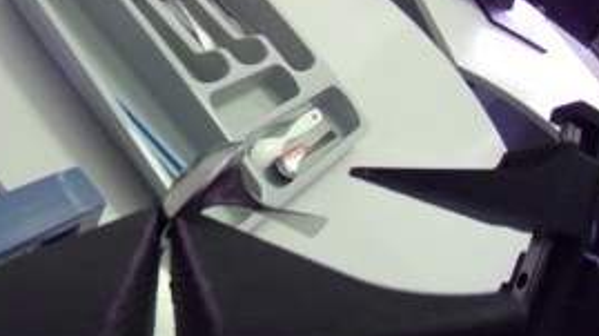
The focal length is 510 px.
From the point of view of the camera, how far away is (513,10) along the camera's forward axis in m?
1.450

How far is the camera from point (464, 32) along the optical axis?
1067 millimetres

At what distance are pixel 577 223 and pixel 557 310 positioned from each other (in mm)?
32

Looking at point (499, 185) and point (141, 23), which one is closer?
point (499, 185)

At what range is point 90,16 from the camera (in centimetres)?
45.6

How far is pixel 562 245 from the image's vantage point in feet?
0.560

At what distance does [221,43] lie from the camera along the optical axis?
1.795 feet

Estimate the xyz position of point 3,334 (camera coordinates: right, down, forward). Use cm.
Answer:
(-2.4, 1.5, 3.6)

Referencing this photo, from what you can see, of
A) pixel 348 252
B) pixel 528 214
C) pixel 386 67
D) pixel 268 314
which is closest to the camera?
pixel 268 314

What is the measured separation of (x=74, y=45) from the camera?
1.215 ft

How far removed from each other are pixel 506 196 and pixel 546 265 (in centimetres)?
3.6

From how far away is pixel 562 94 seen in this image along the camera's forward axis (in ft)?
4.226

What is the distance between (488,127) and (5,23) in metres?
0.764

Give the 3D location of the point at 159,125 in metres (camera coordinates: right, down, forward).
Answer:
(-0.126, -0.038, 0.443)

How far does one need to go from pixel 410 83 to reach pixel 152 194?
494mm

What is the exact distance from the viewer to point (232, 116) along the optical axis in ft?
1.610

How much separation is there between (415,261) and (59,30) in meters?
0.432

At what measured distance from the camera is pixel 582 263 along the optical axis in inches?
6.56

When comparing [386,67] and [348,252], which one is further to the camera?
[386,67]

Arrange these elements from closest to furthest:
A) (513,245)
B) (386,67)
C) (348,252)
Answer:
(348,252) → (513,245) → (386,67)

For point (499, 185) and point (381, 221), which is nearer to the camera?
point (499, 185)

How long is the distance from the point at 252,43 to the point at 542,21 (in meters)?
1.498

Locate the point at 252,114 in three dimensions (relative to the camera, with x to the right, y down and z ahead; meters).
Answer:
(-0.047, -0.054, 0.509)
